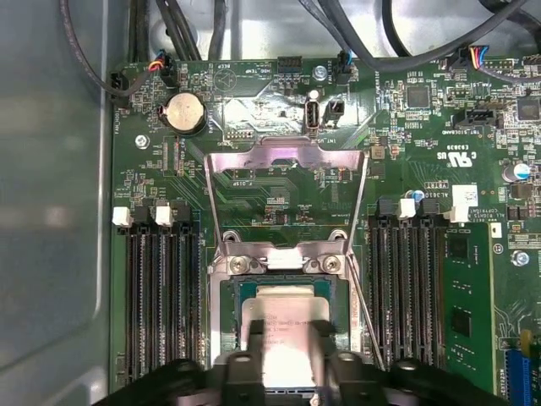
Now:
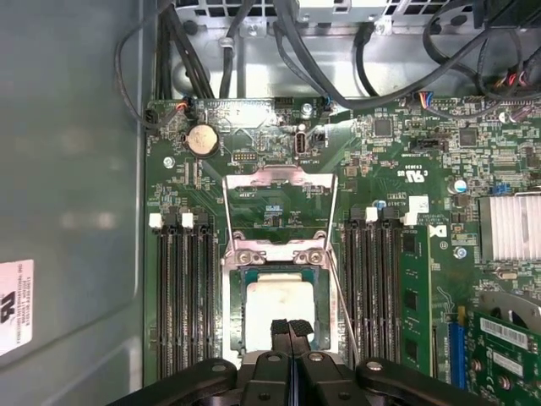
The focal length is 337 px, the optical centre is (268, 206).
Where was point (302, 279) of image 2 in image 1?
[314, 293]
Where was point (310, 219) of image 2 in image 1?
[325, 215]
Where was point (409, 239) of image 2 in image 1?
[458, 241]
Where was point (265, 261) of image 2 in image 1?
[265, 270]
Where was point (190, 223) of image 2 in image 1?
[167, 219]
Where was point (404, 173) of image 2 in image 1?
[446, 156]
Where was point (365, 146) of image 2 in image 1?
[395, 121]
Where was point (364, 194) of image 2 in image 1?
[394, 183]
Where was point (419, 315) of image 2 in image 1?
[474, 343]
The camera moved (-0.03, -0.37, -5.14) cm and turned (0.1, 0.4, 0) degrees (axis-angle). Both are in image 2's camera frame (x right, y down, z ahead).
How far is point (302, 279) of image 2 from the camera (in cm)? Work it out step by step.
Same point in image 1: (314, 293)
Lens distortion: small
Corrected for the turn = (314, 293) rotated by (-0.1, -0.4, 0) degrees = (312, 294)
Parallax in y = 294 - 279 = 15 px
Pixels from centre = 294 - 206 = 88 px
Depth = (focal length × move down - pixels from centre × move ahead) / parallax = (337 × (-0.37) - 88 × (-5.14)) / 15 = (-124.69 - (-452.32)) / 15 = 327.63 / 15 = 21.8 cm
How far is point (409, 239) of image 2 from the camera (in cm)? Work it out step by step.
Same point in image 1: (458, 241)
Lens distortion: small
Corrected for the turn = (458, 241) rotated by (-0.1, -0.4, 0) degrees = (455, 241)
Parallax in x = 455 - 409 = 46 px
Pixels from centre = 455 - 268 = 187 px
Depth = (focal length × move right - pixels from centre × move ahead) / parallax = (337 × (-0.03) - 187 × (-5.14)) / 46 = (-10.11 - (-961.18)) / 46 = 951.07 / 46 = 20.7 cm
